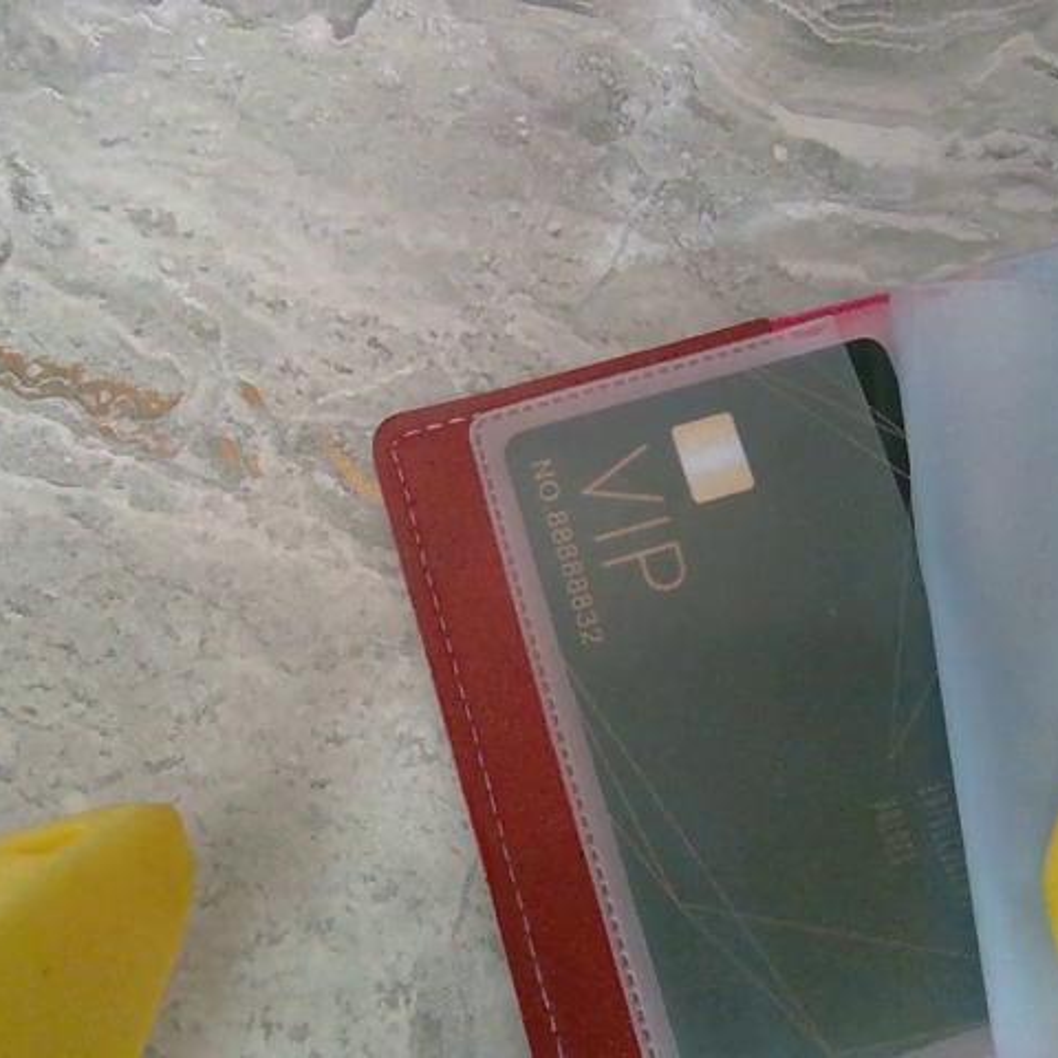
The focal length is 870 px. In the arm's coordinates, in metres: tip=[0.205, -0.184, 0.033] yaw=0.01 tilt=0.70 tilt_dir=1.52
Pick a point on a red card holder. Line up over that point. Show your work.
Red card holder: pixel (576, 1003)
Going straight down, the gripper lands at: (611, 843)
Gap right in the picture: about -0.004 m
Gap up in the picture: about -0.018 m
Picture right, in the arm's axes = (cos(yaw), sin(yaw)) = (cos(0.01), sin(0.01)) = (1.000, 0.010)
Picture up, in the arm's axes = (-sin(yaw), cos(yaw)) = (-0.010, 1.000)
Move = gap right * picture right + gap up * picture up = -0.004 * (1.000, 0.010) + (-0.018) * (-0.010, 1.000) = (-0.004, -0.018) m
Goal = tip + move = (0.205, -0.184) + (-0.004, -0.018) = (0.201, -0.202) m
Length of the move = sqrt((-0.004)^2 + (-0.018)^2) = 0.018 m
Lined up to begin with (within 0.02 m)? 0.018 < 0.02, so yes
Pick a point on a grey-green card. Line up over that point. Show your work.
Grey-green card: pixel (717, 523)
Going straight down, the gripper lands at: (611, 843)
Gap right in the picture: about 0.014 m
Gap up in the picture: about 0.040 m
Picture right, in the arm's axes = (cos(yaw), sin(yaw)) = (cos(0.01), sin(0.01)) = (1.000, 0.010)
Picture up, in the arm's axes = (-sin(yaw), cos(yaw)) = (-0.010, 1.000)
Move = gap right * picture right + gap up * picture up = 0.014 * (1.000, 0.010) + 0.040 * (-0.010, 1.000) = (0.014, 0.040) m
Goal = tip + move = (0.205, -0.184) + (0.014, 0.040) = (0.219, -0.144) m
Length of the move = sqrt(0.014^2 + 0.040^2) = 0.042 m
Lined up to begin with (within 0.02 m)? 0.042 >= 0.02, so no
